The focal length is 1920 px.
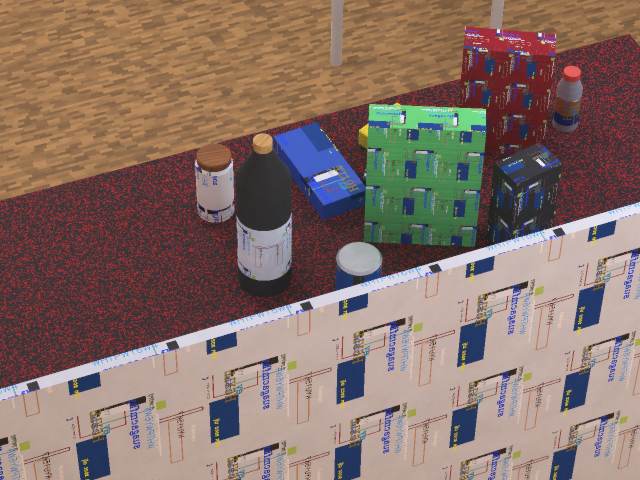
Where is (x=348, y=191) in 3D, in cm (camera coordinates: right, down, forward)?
(4.9, -8.3, 327.7)

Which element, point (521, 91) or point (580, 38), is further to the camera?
point (580, 38)

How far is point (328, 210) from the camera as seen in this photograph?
3.268 metres

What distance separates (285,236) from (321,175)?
25.7 centimetres

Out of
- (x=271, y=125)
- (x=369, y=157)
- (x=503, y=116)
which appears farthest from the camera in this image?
(x=271, y=125)

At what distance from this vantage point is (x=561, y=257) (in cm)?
282.6

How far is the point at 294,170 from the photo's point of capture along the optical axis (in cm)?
332.9

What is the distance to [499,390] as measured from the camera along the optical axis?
300.0 centimetres

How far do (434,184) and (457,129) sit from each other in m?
0.125

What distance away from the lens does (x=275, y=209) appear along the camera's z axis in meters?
3.014

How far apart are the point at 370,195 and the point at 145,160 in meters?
1.393

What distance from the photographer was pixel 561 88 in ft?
11.099

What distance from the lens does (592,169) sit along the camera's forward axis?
3.375 metres

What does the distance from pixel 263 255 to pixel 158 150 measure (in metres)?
1.454

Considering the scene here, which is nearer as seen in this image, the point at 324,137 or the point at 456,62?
the point at 324,137

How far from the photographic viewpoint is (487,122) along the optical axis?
335.2 cm

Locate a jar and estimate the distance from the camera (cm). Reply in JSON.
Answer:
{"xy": [214, 183], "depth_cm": 319.8}

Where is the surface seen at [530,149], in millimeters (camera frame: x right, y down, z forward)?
(346, -149, 3154)
